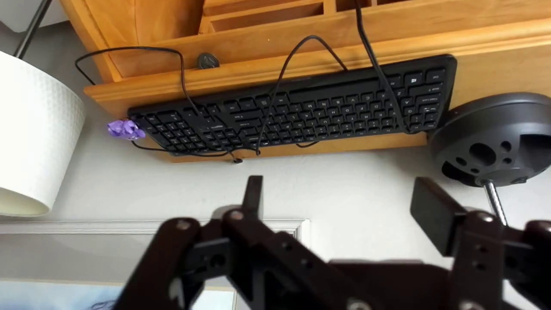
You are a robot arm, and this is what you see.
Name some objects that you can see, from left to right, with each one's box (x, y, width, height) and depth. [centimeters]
1. white lamp shade: [0, 52, 85, 165]; 57.2 cm
2. white picture frame: [0, 219, 311, 91]; 69.5 cm
3. purple flower: [107, 120, 38, 20]; 48.4 cm
4. black keyboard: [128, 55, 329, 101]; 41.7 cm
5. black round plastic device: [197, 53, 23, 16]; 42.9 cm
6. black round plastic device: [427, 93, 124, 93]; 40.6 cm

